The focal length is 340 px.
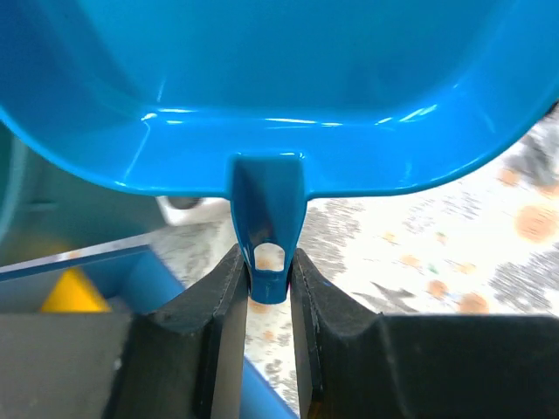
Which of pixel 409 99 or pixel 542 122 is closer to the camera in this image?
pixel 409 99

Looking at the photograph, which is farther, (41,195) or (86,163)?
(41,195)

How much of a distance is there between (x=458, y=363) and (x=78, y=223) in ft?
1.05

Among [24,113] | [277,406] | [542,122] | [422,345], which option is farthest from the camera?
[277,406]

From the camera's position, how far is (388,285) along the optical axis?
15.62 inches

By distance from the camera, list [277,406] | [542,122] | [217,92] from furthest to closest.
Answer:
1. [277,406]
2. [542,122]
3. [217,92]

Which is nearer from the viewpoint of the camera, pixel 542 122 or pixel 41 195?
pixel 41 195

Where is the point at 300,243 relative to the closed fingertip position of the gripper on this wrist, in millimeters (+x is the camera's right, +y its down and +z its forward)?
(36, 22, 287)

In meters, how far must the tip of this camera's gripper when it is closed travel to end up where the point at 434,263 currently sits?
0.29

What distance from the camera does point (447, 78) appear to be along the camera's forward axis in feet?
0.31

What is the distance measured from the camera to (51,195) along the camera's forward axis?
24.5 cm

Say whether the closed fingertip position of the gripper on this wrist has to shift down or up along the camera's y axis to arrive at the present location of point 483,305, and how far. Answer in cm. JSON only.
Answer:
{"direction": "down", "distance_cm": 8.1}

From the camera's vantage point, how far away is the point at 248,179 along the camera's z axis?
94 millimetres

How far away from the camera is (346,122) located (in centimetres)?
10.2

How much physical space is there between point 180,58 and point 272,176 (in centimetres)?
4.0

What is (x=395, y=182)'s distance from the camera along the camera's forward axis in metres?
0.09

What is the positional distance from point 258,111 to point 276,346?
411 mm

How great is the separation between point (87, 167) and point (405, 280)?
0.37 metres

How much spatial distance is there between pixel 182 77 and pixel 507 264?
1.251 ft

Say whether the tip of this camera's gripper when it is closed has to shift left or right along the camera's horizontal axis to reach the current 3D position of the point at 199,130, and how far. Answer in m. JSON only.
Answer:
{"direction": "left", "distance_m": 0.020}

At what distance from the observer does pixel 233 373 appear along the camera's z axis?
0.11m

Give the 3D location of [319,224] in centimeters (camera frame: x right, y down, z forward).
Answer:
(5.8, 1.5, 42.5)

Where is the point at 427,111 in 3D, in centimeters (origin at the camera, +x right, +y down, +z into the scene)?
(4.5, -2.9, 9.8)

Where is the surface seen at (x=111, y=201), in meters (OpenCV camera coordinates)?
(-0.148, -0.011, 0.313)

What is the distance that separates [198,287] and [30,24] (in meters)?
0.07

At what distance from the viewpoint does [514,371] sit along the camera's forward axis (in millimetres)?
30

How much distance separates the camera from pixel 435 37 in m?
0.09
